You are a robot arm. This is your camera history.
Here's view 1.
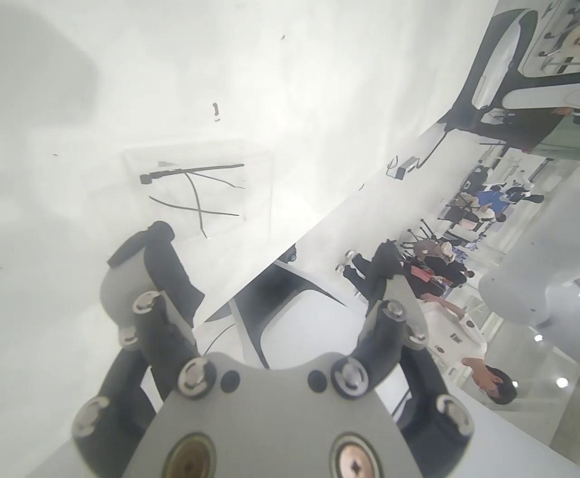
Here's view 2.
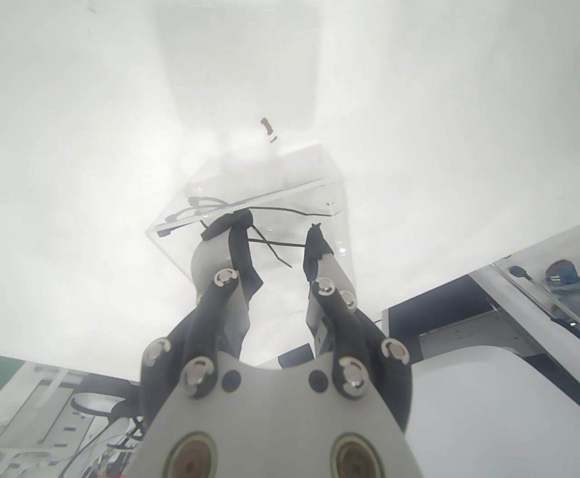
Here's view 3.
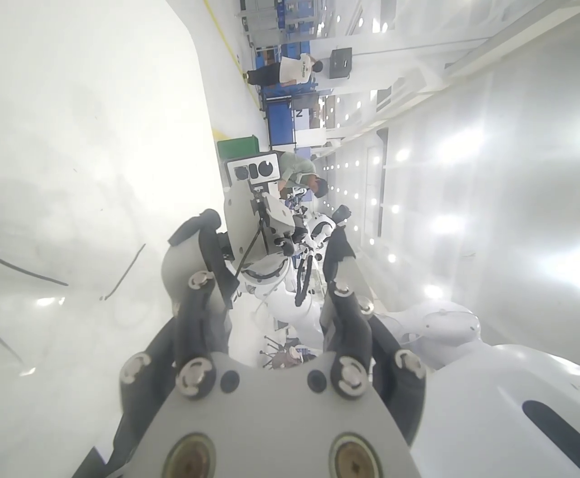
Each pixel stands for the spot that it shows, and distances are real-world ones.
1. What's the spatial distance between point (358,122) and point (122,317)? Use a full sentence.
The vector from point (358,122) to point (122,317) has a length of 646.3 centimetres.
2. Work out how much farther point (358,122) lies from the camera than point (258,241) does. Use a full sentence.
Point (358,122) sits deeper in the scene than point (258,241), by 524.3 centimetres.
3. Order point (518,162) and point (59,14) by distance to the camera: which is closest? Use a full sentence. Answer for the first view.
Between point (518,162) and point (59,14), the lens is nearest to point (59,14).
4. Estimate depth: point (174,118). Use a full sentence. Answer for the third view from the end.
The z-distance from the camera to point (174,118) is 13.9 centimetres.
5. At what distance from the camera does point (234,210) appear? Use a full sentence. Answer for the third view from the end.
Along the camera's viewing axis, point (234,210) is 21.2 centimetres out.
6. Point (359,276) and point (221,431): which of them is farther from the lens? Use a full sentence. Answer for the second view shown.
Measured from the camera, the farther of point (359,276) and point (221,431) is point (359,276).
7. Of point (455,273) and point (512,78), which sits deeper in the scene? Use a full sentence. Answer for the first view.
Depth comparison of point (455,273) and point (512,78): the farther is point (455,273).
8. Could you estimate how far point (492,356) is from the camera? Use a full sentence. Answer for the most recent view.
The z-distance from the camera to point (492,356) is 29.5 centimetres.
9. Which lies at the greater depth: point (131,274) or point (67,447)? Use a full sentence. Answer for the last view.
Comparing point (131,274) with point (67,447), the object at greater depth is point (131,274).
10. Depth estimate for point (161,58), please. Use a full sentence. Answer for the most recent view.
The depth of point (161,58) is 38.0 centimetres.
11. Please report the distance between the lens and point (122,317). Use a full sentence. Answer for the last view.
The distance between the lens and point (122,317) is 26.2 centimetres.
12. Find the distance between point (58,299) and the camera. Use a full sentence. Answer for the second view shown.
As far as I can tell, point (58,299) is 20.3 centimetres from the camera.
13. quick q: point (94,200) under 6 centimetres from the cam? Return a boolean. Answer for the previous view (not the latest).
false
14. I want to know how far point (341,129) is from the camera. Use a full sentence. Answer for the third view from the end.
Along the camera's viewing axis, point (341,129) is 25.0 centimetres out.
